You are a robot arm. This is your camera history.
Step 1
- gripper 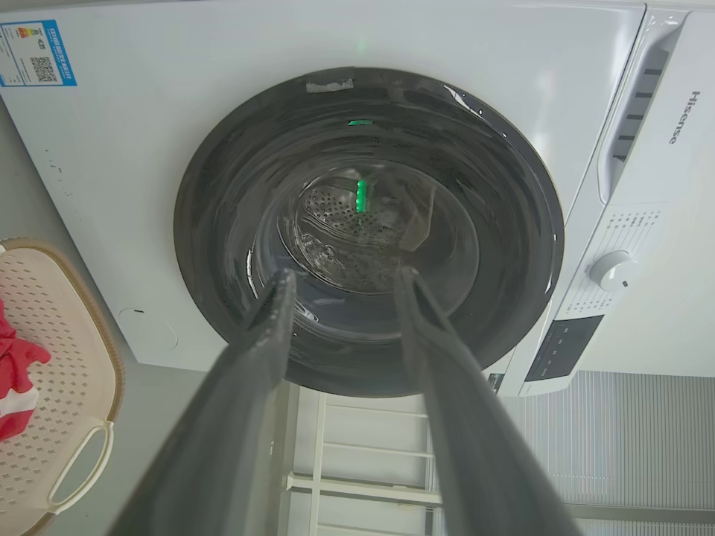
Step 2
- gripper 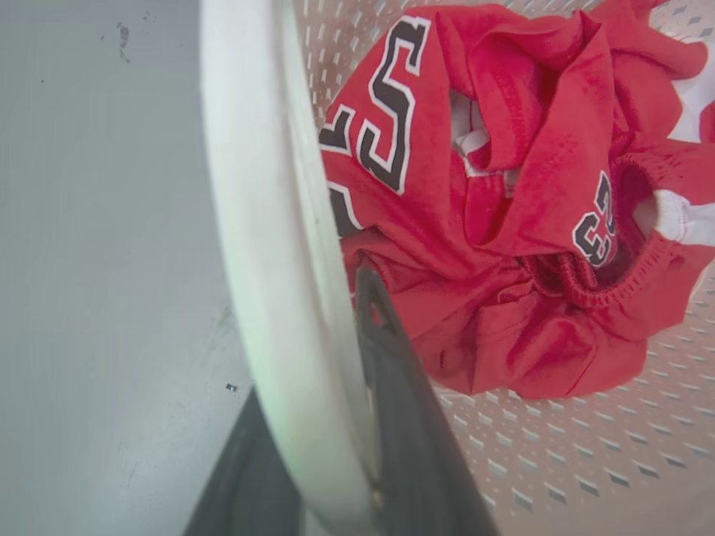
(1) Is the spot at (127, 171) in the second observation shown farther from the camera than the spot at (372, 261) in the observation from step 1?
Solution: nope
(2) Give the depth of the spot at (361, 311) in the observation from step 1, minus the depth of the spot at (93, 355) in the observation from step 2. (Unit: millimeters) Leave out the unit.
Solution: 198
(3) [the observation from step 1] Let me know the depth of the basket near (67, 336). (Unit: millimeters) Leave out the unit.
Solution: 477
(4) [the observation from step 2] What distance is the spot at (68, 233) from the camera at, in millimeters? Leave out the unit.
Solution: 405
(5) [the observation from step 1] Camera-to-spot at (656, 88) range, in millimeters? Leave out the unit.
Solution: 364
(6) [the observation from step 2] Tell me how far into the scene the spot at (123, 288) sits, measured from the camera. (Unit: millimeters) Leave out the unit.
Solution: 408
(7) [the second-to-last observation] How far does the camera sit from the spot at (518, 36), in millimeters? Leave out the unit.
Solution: 332
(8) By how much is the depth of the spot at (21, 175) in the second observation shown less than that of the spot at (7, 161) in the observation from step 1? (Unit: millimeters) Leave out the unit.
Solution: 64
